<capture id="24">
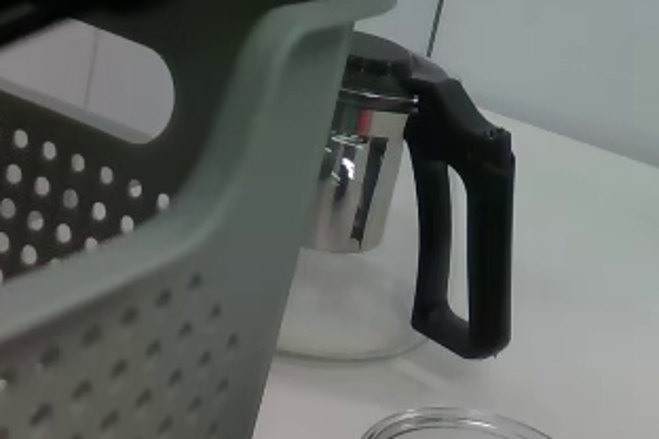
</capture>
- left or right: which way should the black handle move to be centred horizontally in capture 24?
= left
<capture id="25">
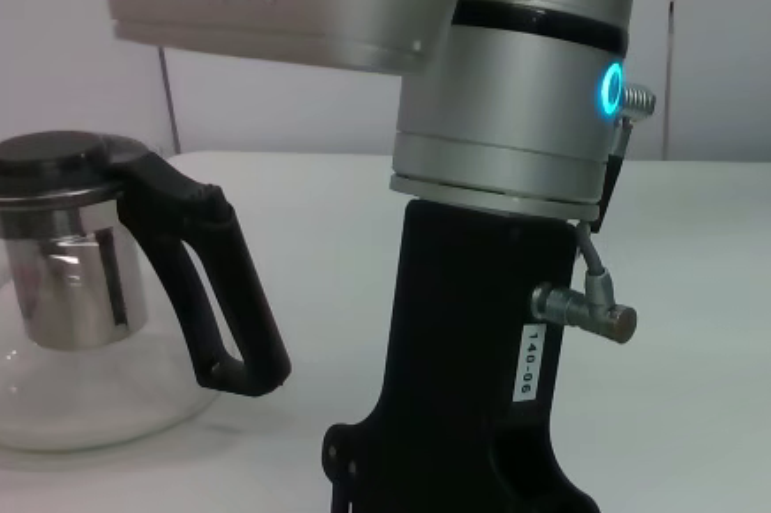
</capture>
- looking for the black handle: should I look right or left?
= left
